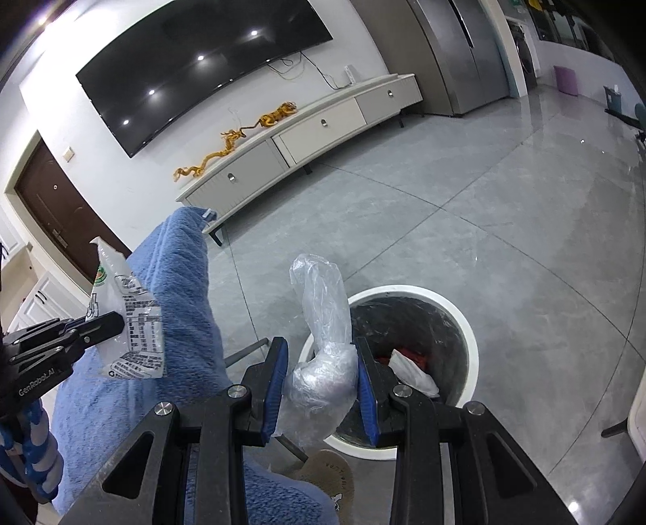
> does the camera sit more than 69 centimetres from the point at x=443, y=121
Yes
> does the camera sit more than 50 centimetres from the point at x=450, y=349
No
> does the camera sit more than 20 centimetres from the point at x=300, y=418
No
> does the camera sit more than 50 centimetres from the point at x=146, y=274
No
